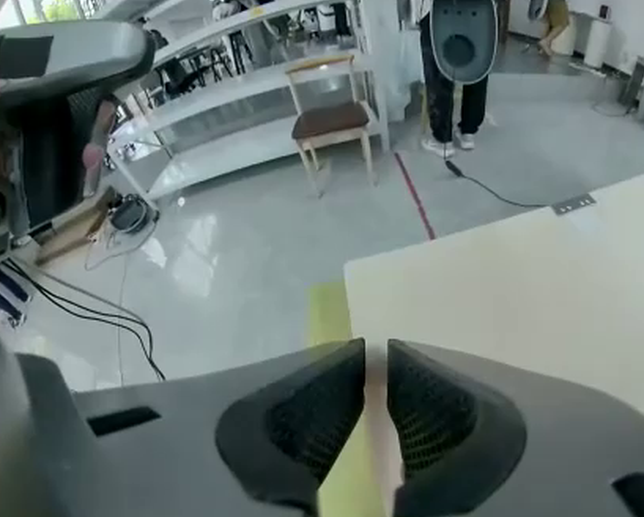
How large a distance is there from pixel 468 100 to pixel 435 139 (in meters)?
0.335

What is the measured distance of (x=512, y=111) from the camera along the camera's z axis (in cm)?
145.5

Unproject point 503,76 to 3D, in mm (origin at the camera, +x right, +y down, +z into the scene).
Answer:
(1608, -1688, 1388)

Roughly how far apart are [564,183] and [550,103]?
1.505 metres

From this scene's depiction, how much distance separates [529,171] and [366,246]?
118.2 cm

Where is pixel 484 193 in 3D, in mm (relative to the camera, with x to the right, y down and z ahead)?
(892, -353, 1082)

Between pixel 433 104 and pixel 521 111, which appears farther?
pixel 521 111

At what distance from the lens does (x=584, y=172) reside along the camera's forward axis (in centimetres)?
90.7

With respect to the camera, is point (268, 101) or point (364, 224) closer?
point (364, 224)

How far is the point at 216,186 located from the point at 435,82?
1.730 metres

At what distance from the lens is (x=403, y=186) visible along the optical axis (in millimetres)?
1270

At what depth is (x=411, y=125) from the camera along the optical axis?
1.625m

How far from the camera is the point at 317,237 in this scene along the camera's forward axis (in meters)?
1.254

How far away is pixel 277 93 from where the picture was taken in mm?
1712

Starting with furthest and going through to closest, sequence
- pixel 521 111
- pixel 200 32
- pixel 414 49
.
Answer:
pixel 521 111
pixel 414 49
pixel 200 32

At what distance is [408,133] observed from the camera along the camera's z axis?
156.8 cm

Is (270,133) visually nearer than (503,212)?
No

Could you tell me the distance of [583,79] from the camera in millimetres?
1115

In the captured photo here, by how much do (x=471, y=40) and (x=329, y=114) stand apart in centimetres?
83.7

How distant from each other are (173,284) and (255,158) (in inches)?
38.05

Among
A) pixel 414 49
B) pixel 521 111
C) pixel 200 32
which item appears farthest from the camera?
pixel 521 111

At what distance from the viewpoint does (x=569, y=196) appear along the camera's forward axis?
877 millimetres

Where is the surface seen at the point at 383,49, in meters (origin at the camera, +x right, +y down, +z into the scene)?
(0.338, -1.378, 1.182)
